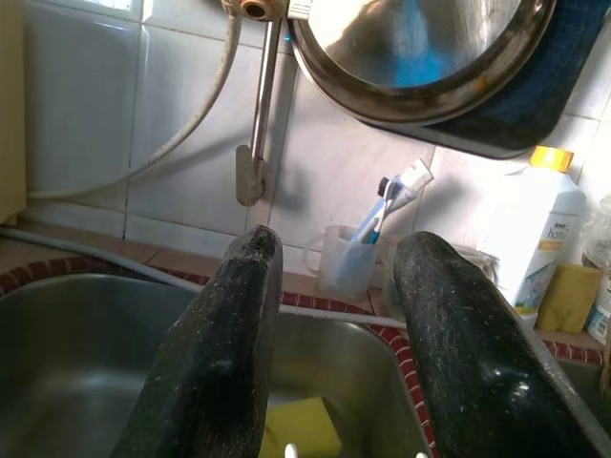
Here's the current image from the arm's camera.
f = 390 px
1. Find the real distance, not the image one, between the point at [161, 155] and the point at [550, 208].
43.6 centimeters
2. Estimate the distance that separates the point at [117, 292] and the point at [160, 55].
28.5 centimeters
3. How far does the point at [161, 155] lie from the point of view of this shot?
46.0 centimeters
